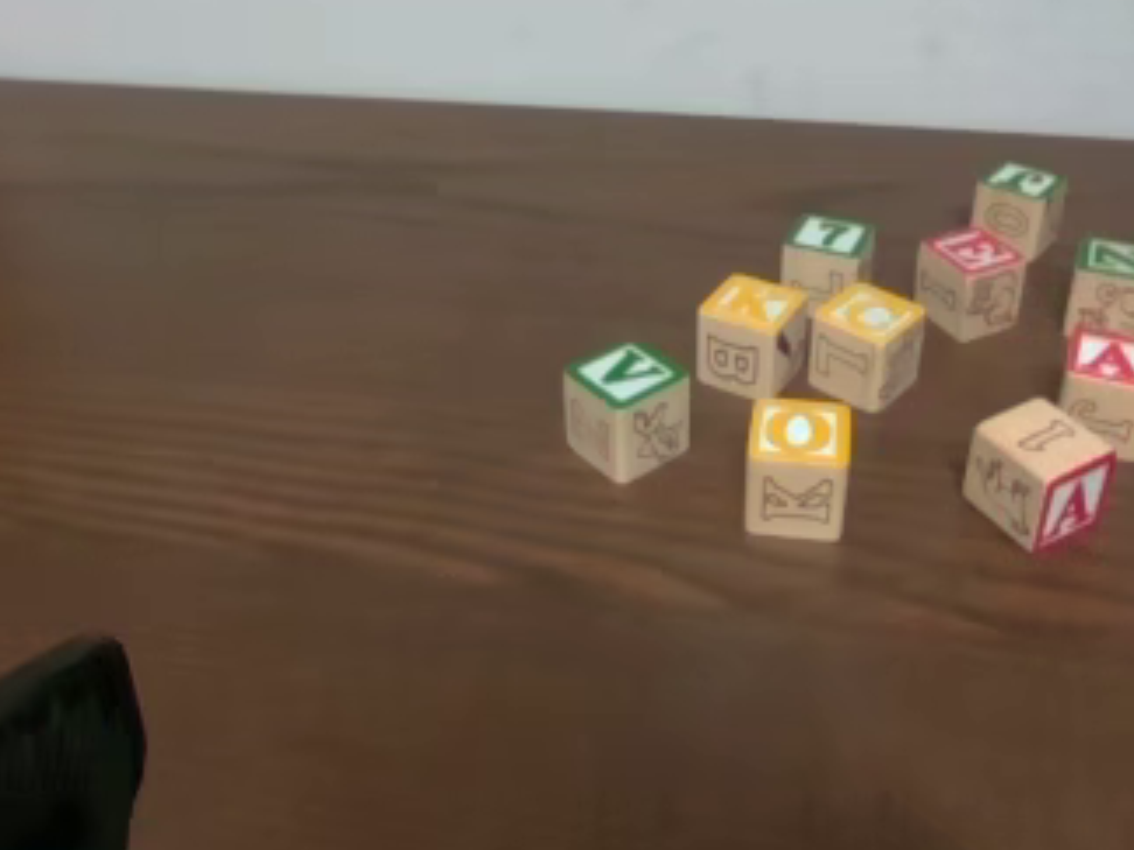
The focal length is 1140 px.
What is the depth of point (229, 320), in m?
0.448
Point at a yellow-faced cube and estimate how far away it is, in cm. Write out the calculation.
Pixel: (796, 428)
Endpoints: (793, 535), (803, 399)
Size in pixels = sqrt((803 - 793)^2 + (535 - 399)^2) = 136 px
Actual size: about 4.1 cm
Distance from the camera = focal length * actual size / size in pixels = 1140 * 4.1 / 136 = 34.4 cm
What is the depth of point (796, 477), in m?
0.332
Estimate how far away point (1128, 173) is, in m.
0.558
